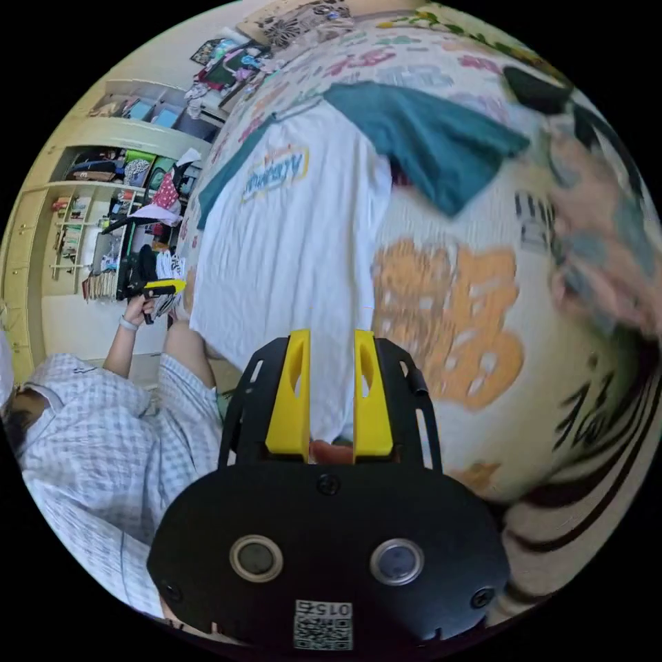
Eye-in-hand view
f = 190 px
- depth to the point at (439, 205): 15 centimeters.
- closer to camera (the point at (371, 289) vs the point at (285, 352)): The point at (285, 352).
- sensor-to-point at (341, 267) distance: 22 centimeters.
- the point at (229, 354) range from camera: 39 centimeters.
